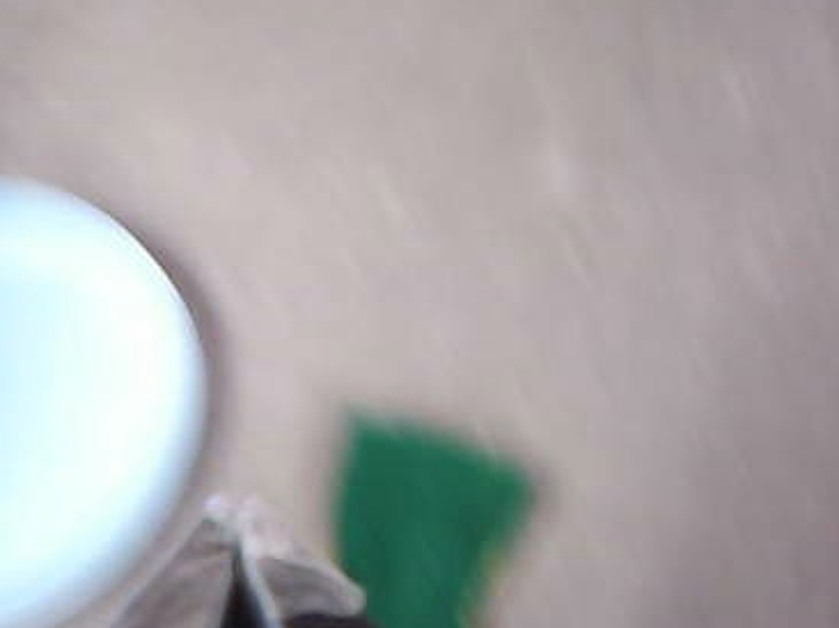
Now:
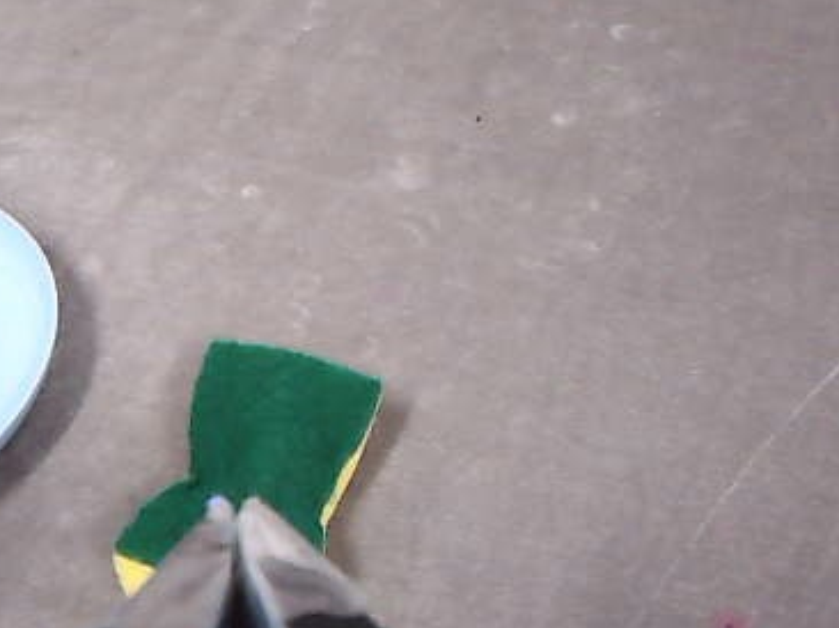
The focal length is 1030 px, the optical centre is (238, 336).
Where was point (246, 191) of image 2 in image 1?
[385, 199]
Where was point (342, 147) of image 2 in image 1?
[492, 144]
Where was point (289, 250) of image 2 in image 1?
[432, 278]
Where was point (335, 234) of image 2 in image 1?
[482, 259]
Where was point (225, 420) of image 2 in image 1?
[368, 516]
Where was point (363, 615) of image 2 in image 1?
on the gripper
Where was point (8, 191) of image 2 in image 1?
[134, 193]
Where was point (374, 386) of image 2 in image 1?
[525, 482]
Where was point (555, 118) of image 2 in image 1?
[738, 109]
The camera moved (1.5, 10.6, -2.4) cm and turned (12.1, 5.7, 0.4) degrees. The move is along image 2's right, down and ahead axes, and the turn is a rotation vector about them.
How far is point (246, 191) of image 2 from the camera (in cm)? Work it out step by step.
In image 1: (385, 199)
Lens distortion: small
Without the rotation = (385, 199) rotated by (-12.1, -5.7, -0.4) degrees = (280, 417)
Parallax in y = 417 - 191 = 226 px
Pixels from centre = 417 - 336 = 81 px
Depth = (focal length * move down - pixels from centre * move ahead) / parallax = (1030 * 10.6 - 81 * (-2.4)) / 226 = (10918 - (-194.4)) / 226 = 11112.4 / 226 = 49.2 cm
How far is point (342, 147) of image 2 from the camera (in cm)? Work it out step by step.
In image 1: (492, 144)
Lens distortion: small
Without the rotation = (492, 144) rotated by (-12.1, -5.7, -0.4) degrees = (381, 364)
Parallax in y = 364 - 147 = 217 px
Pixels from centre = 364 - 336 = 28 px
Depth = (focal length * move down - pixels from centre * move ahead) / parallax = (1030 * 10.6 - 28 * (-2.4)) / 217 = (10918 - (-67.2)) / 217 = 10985.2 / 217 = 50.6 cm
